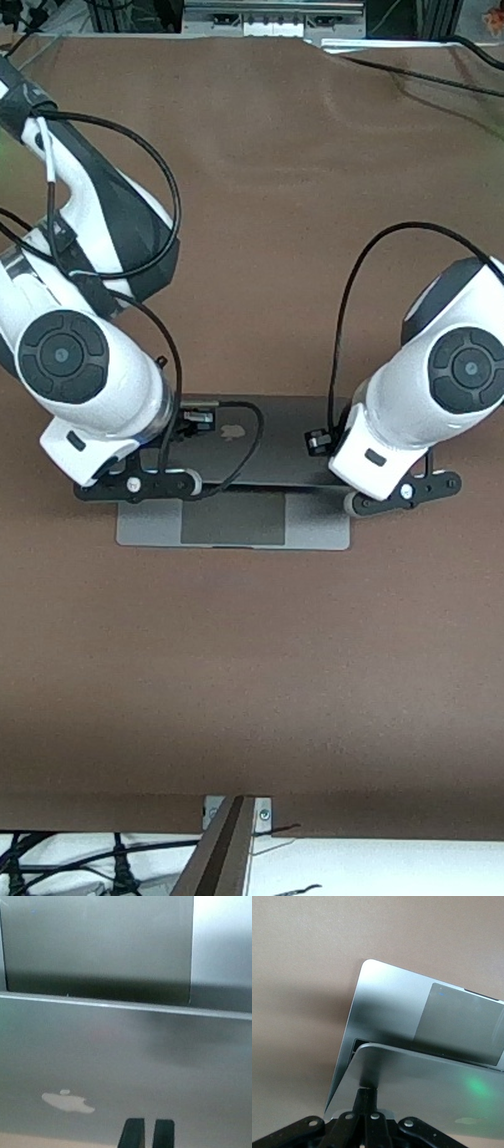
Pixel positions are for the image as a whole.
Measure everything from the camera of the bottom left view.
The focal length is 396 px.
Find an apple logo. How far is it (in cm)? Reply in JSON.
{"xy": [68, 1101], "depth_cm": 24.4}
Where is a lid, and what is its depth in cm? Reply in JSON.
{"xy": [155, 1055], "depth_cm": 18.9}
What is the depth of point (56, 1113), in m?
0.264
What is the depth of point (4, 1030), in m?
0.190
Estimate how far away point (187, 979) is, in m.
0.271
